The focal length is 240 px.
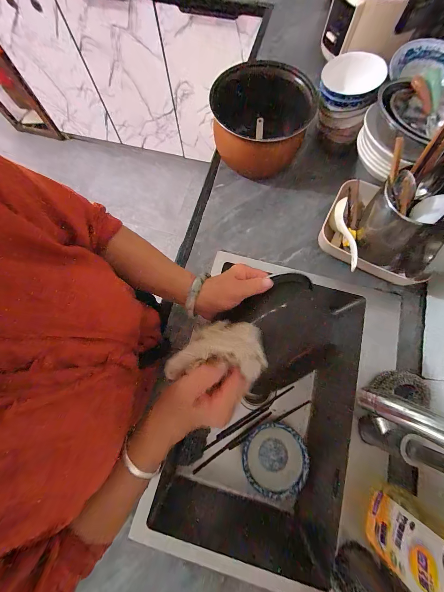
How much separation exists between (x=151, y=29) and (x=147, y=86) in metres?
0.24

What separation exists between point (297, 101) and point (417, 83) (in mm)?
234

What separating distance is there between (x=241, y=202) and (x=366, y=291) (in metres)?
0.37

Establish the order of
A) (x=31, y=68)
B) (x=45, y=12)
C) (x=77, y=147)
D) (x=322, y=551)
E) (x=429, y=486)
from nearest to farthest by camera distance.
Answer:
1. (x=429, y=486)
2. (x=322, y=551)
3. (x=45, y=12)
4. (x=31, y=68)
5. (x=77, y=147)

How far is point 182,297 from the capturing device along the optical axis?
1.062ft

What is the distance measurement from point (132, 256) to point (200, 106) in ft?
3.99

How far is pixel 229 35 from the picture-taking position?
35.42 inches

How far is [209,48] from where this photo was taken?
0.94m

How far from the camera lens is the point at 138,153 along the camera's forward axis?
155.2cm

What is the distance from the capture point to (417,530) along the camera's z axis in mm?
318

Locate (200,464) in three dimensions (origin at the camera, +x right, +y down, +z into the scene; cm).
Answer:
(-5.6, 42.8, 60.2)

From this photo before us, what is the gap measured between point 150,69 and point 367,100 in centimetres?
103.6

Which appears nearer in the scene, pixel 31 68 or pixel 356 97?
pixel 356 97

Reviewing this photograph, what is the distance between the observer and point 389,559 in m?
0.34

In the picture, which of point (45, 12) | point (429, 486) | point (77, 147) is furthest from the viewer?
point (77, 147)

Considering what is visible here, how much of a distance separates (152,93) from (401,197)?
129.9 cm

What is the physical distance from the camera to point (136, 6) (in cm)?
85.1

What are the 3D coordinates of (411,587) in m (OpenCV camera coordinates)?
(0.241, 0.371, 0.301)

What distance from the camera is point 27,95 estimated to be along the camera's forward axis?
131.6 centimetres

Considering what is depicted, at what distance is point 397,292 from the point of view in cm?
51.2

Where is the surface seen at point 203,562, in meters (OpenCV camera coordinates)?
(-0.032, 0.460, 0.409)

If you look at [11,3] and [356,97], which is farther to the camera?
[11,3]

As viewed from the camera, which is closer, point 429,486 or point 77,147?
point 429,486
